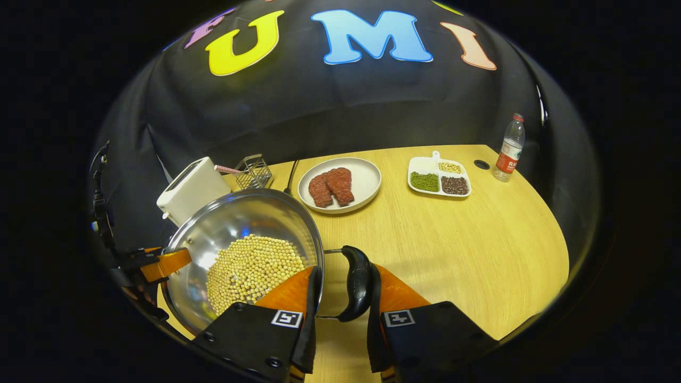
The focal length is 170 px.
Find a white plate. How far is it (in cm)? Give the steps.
Pixel: (365, 172)
Edge pixels: (298, 193), (381, 178)
Size in pixels = √((381 - 298)² + (193 - 178)²) = 84 px
Real size ≈ 20.5 cm
Depth = focal length × real size / size in pixels = 170 × 20.5 / 84 = 41.5 cm
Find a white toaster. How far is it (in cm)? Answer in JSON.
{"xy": [197, 186], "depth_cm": 32.2}
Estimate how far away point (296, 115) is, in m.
0.489
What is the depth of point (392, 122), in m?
0.496
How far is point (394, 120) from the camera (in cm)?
49.2
